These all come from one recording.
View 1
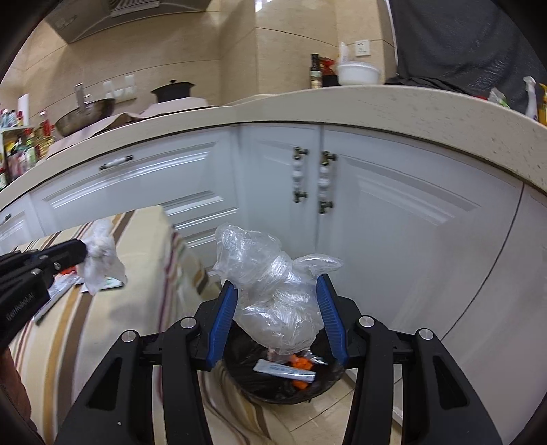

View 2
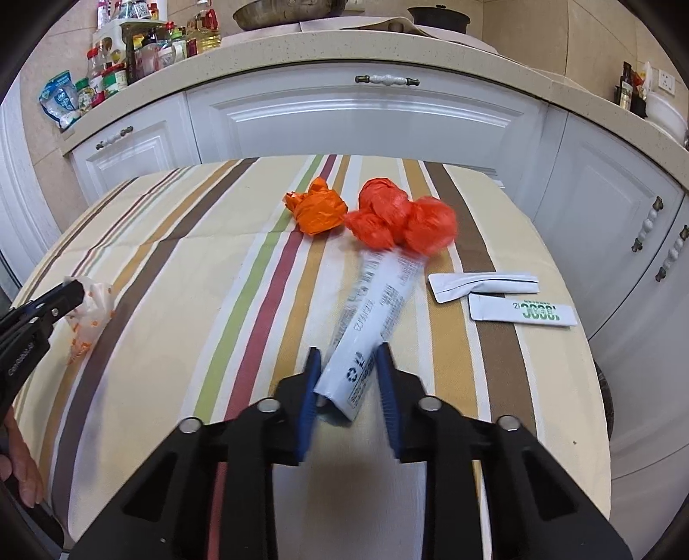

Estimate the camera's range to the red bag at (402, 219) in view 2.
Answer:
About 16.9 centimeters from the camera.
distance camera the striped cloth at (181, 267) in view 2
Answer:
Looks like 19.6 centimeters.
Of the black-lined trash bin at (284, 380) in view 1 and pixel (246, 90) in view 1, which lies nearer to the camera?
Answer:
The black-lined trash bin at (284, 380) in view 1, by the look of it.
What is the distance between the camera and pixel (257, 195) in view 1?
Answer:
Close to 68.5 centimeters.
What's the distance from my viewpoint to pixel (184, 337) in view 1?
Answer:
Estimated at 6.5 centimeters.
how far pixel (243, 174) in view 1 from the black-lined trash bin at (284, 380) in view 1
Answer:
Straight line: 65.4 centimeters.
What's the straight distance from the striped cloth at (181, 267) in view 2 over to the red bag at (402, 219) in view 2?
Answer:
That's roughly 18.5 centimeters.
